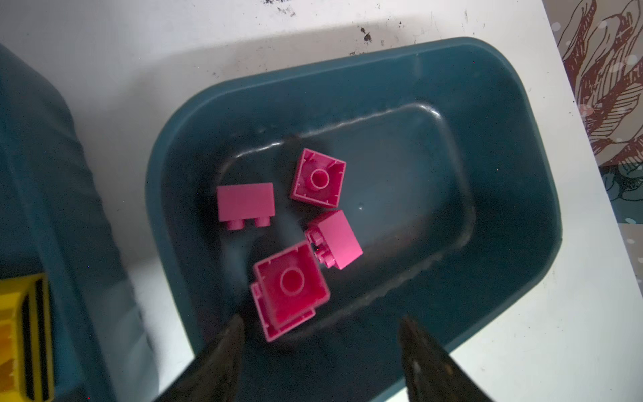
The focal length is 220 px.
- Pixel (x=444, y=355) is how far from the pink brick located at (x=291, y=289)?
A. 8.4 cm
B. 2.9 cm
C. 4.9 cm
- A
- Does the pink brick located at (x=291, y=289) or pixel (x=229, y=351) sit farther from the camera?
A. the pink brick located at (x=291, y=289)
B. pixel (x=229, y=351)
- A
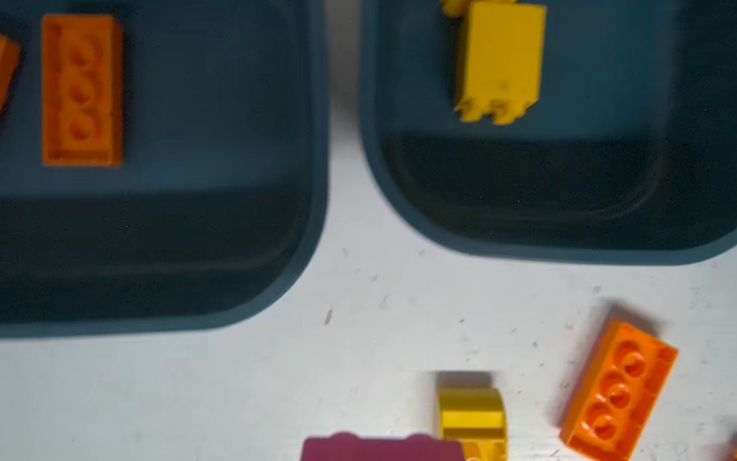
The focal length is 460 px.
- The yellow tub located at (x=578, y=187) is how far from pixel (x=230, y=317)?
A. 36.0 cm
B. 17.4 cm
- B
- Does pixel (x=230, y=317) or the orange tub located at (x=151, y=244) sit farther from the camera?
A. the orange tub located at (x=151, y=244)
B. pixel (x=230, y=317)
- A
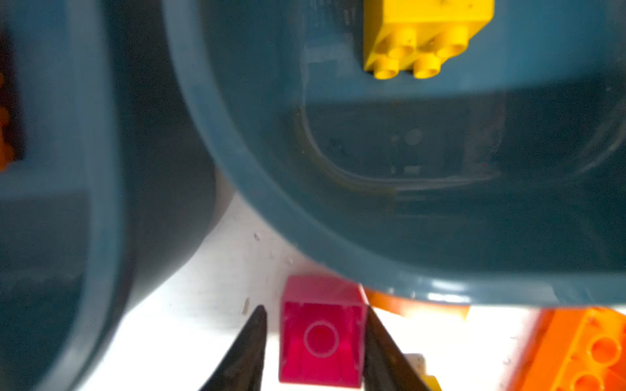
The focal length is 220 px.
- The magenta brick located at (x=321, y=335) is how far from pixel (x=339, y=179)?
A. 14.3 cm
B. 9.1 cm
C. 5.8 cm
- C
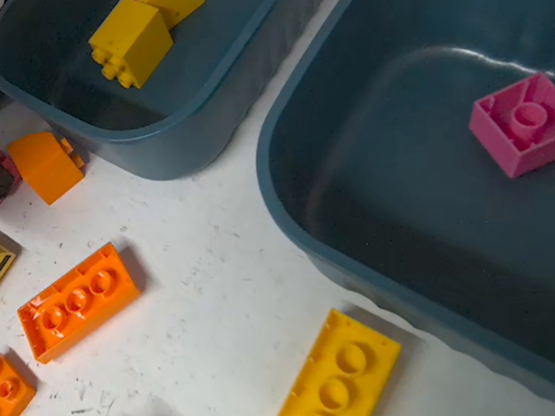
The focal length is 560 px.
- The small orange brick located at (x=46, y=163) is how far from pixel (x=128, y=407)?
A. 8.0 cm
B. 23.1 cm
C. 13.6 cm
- C
